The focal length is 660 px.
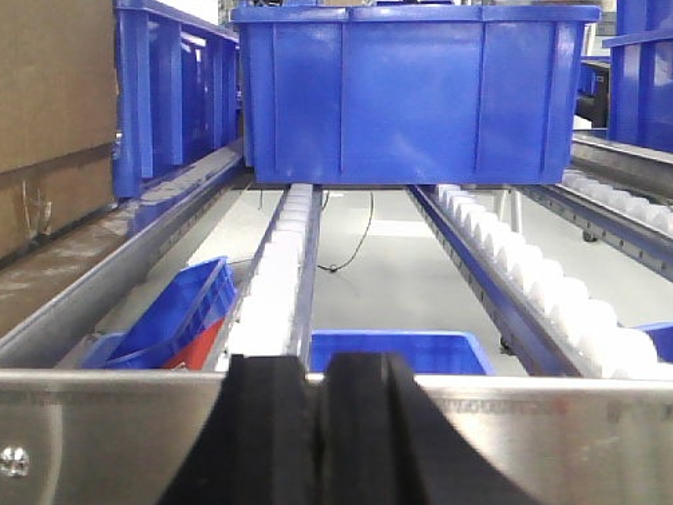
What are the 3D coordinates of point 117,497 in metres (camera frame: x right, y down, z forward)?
(-0.062, 0.069, 0.190)

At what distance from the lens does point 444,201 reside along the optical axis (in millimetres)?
630

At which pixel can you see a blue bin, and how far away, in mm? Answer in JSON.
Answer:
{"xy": [410, 86], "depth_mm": 655}

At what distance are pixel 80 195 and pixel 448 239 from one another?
0.297 meters

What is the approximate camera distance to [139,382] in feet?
0.638

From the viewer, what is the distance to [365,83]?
0.654 m

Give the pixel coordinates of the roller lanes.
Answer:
(284, 267)

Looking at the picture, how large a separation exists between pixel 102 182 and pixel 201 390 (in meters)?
0.344

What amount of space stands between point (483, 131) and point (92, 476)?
1.842 feet

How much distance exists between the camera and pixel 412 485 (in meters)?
0.081

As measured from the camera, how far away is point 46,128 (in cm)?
39.7

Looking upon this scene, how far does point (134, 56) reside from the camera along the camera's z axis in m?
0.527

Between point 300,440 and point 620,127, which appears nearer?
point 300,440

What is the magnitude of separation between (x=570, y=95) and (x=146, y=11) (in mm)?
415

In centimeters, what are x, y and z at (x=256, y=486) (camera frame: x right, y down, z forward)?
(-0.9, 2.7, 7.8)

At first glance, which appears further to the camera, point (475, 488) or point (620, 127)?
point (620, 127)

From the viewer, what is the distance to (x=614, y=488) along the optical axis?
0.197m

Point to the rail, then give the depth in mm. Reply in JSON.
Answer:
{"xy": [56, 456], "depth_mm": 189}

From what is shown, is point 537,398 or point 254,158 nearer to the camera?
point 537,398

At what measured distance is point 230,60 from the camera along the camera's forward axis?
0.898 meters
